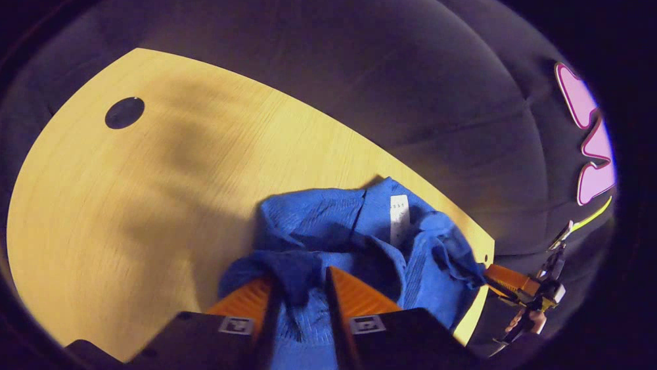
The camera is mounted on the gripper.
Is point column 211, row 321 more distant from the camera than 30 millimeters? yes
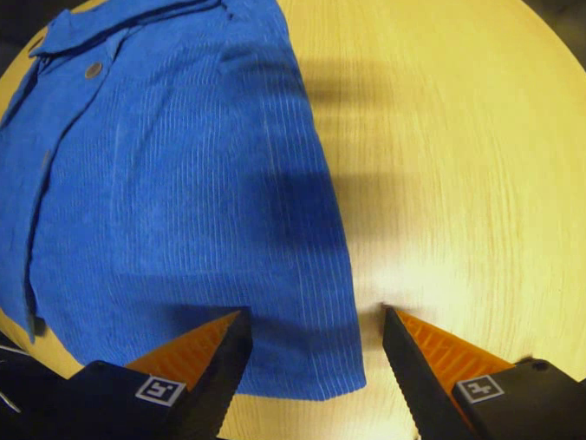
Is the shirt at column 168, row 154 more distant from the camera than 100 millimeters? yes
